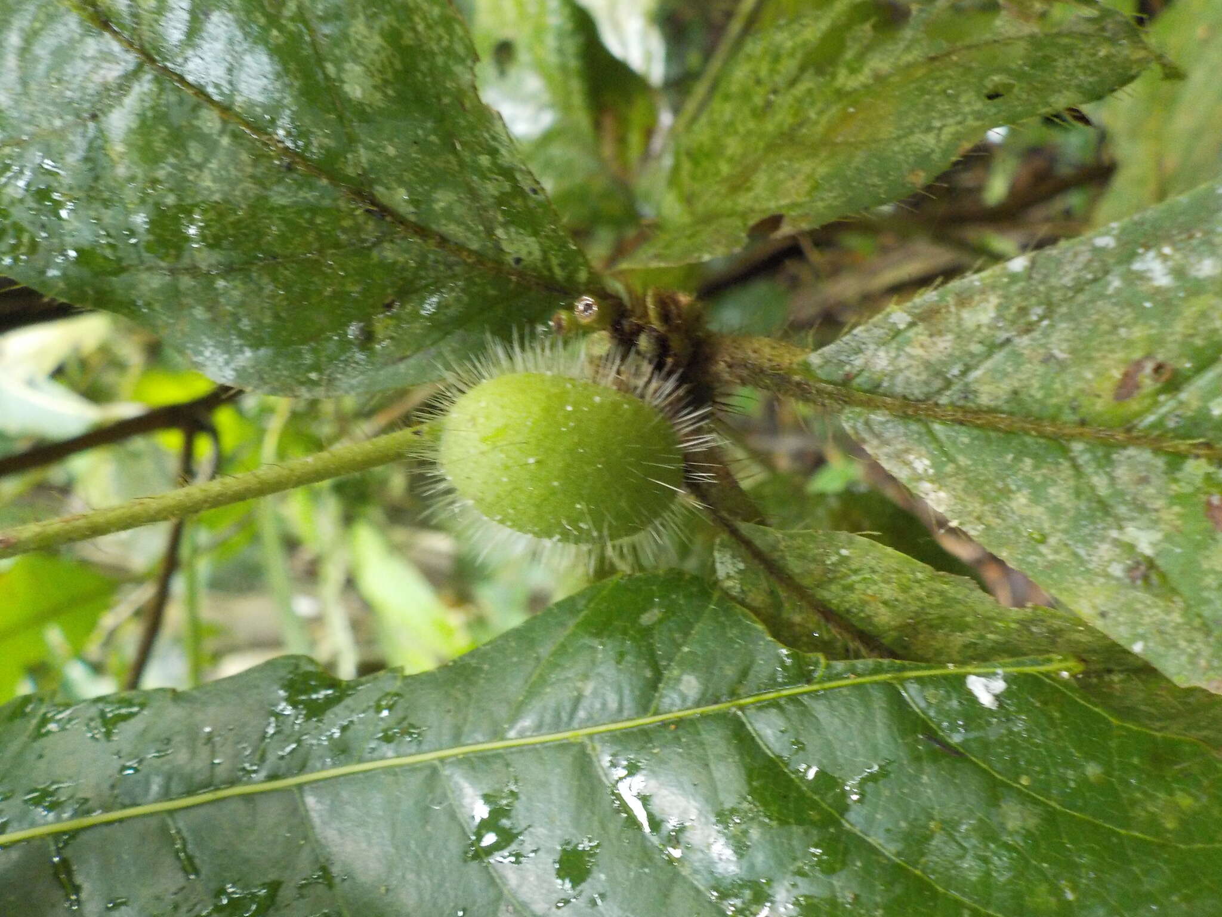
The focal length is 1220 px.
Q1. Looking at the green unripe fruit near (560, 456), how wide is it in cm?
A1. 1.4

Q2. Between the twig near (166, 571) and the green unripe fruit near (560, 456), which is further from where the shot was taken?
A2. twig

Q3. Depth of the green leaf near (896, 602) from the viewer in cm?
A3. 11.0

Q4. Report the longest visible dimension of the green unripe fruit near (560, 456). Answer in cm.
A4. 2.2

